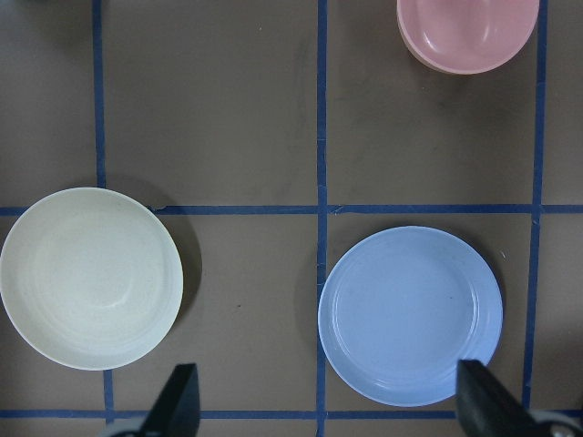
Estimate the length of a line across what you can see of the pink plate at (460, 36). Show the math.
Real size ≈ 12.2 cm
Edge pixels: (403, 36), (528, 36)
Size in the image = 528 - 403 = 125 px
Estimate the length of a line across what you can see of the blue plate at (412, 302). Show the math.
Real size ≈ 20.5 cm
Edge pixels: (341, 377), (477, 252)
Size in the image = √((477 - 341)² + (377 - 252)²) = 185 px
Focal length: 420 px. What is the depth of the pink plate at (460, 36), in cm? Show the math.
Distance from the camera = focal length × real size / size in the image = 420 × 12.2 / 125 = 41.0 cm
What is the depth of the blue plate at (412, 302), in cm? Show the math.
Distance from the camera = focal length × real size / size in the image = 420 × 20.5 / 185 = 46.5 cm
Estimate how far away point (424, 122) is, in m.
0.47
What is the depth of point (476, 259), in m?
0.46
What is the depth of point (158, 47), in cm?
46.4
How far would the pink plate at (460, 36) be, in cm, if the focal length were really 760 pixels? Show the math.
Distance from the camera = focal length × real size / size in the image = 760 × 12.2 / 125 = 74.2 cm
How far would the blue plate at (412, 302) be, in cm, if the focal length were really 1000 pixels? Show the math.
Distance from the camera = focal length × real size / size in the image = 1000 × 20.5 / 185 = 110.8 cm
